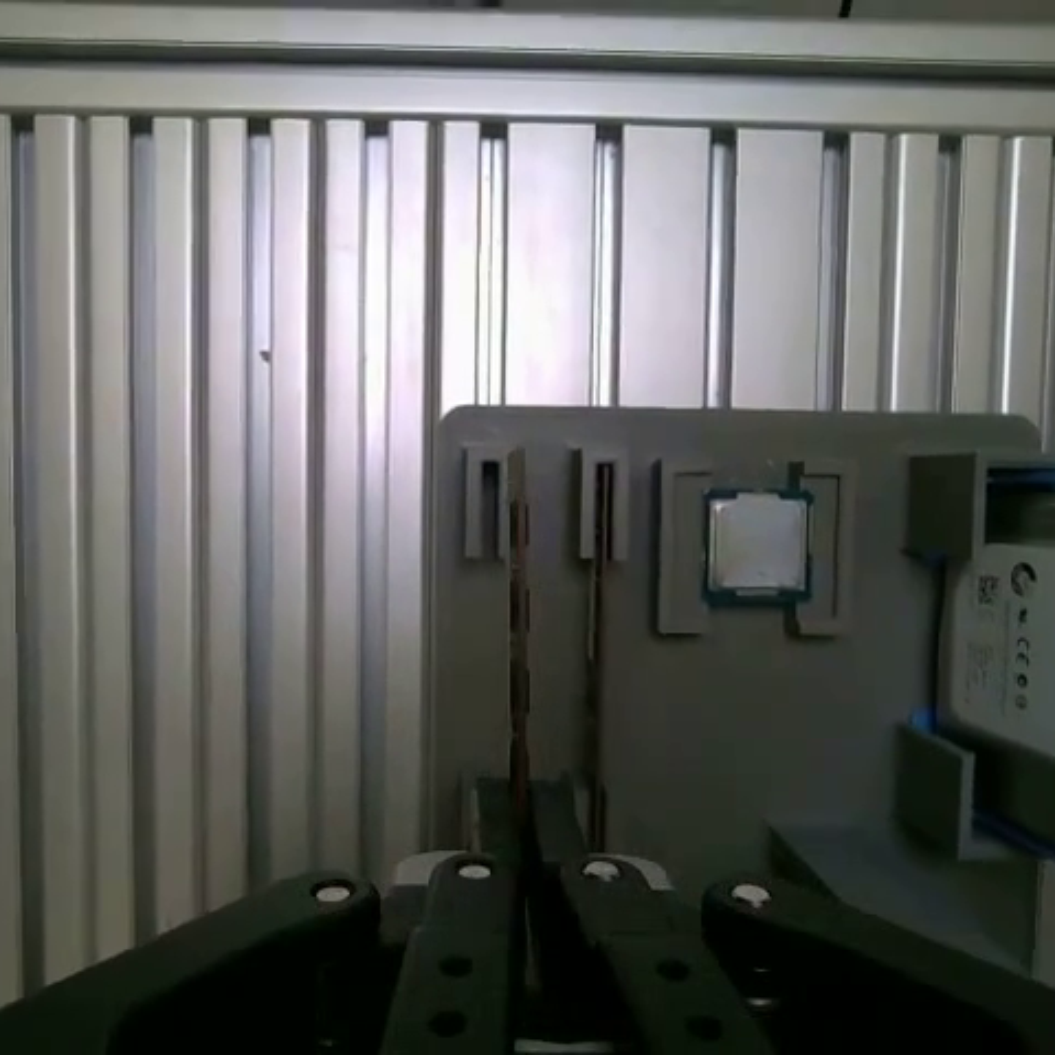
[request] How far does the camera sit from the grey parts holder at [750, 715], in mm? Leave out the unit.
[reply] 297
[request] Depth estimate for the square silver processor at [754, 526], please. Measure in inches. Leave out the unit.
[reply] 11.1
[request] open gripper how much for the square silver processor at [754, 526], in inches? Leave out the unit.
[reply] 1.3
